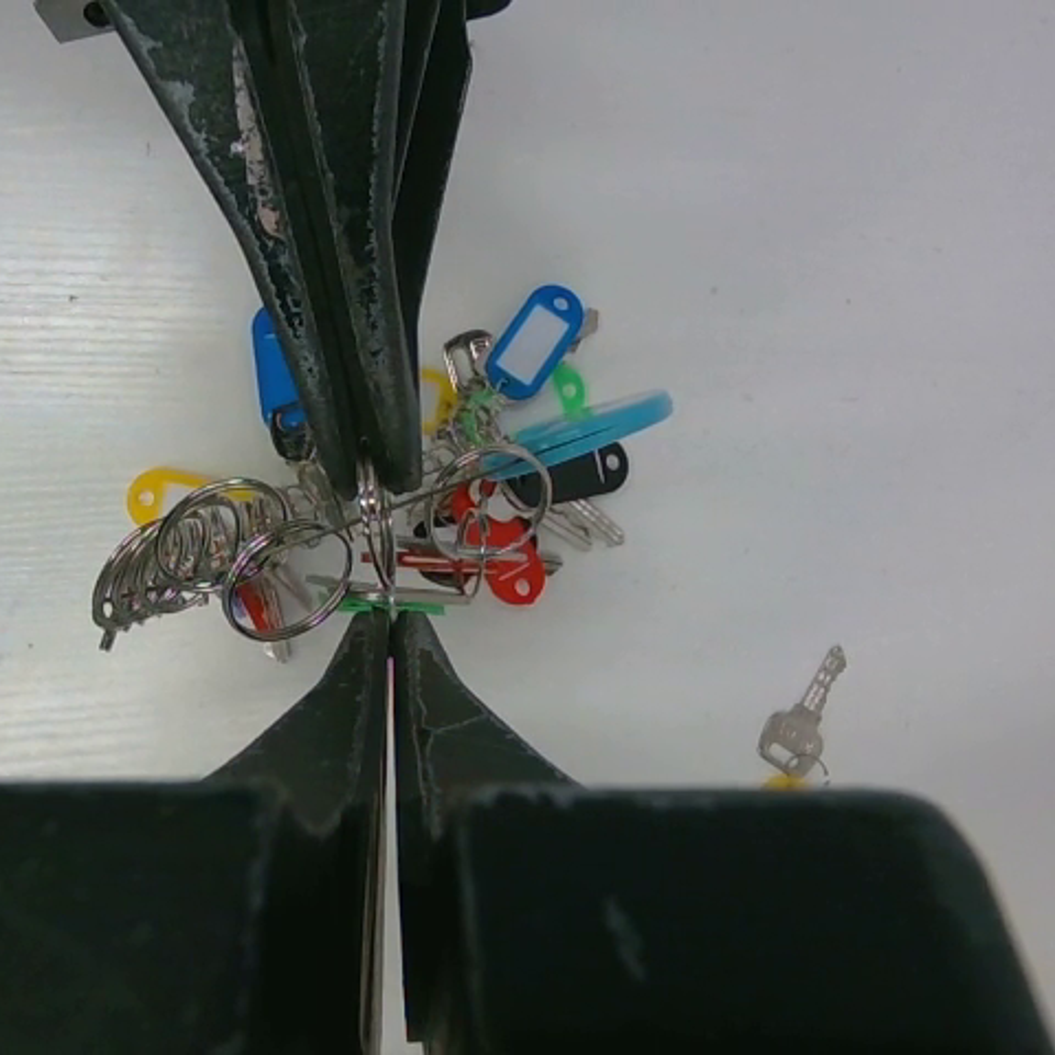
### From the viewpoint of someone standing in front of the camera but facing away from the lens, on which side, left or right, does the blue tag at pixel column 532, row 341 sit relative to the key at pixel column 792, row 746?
Left

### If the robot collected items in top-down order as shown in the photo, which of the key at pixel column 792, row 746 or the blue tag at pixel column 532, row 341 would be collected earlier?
The blue tag

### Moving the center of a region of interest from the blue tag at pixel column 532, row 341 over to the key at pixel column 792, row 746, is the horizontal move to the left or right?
Right

